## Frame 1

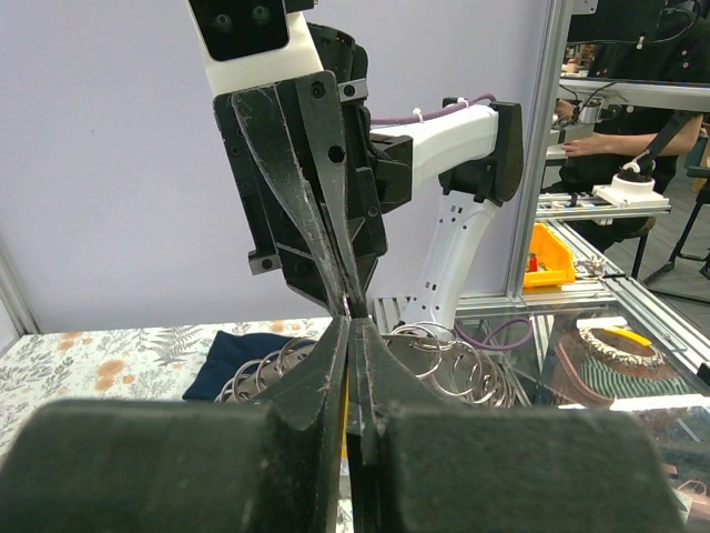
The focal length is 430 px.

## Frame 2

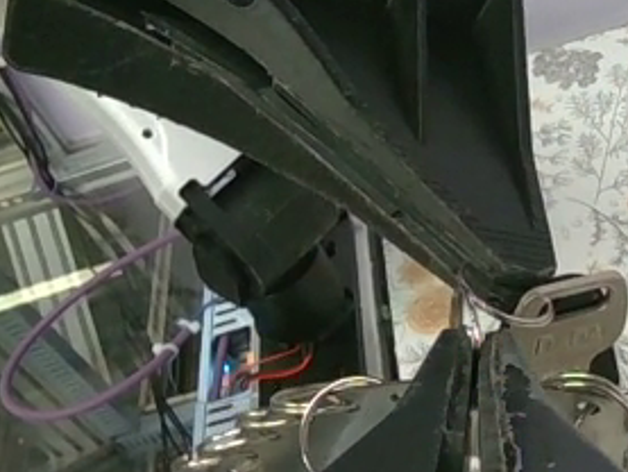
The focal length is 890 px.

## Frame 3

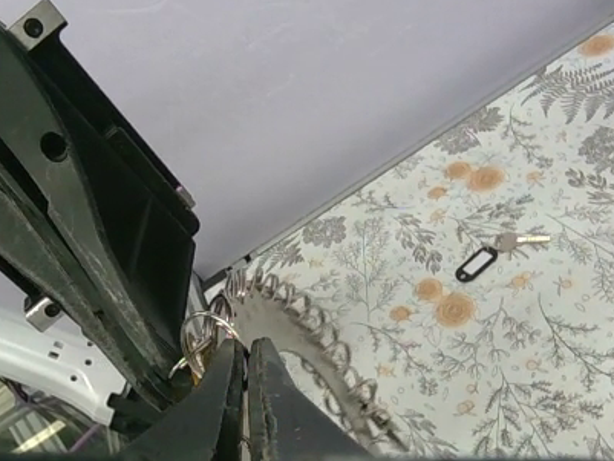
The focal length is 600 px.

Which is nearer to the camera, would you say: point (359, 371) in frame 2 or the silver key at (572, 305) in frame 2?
silver key at (572, 305) in frame 2
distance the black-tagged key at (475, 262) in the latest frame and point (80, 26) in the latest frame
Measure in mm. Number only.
484
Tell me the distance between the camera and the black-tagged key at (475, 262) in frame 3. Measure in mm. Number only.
627
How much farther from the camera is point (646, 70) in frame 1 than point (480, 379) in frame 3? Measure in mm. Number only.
750
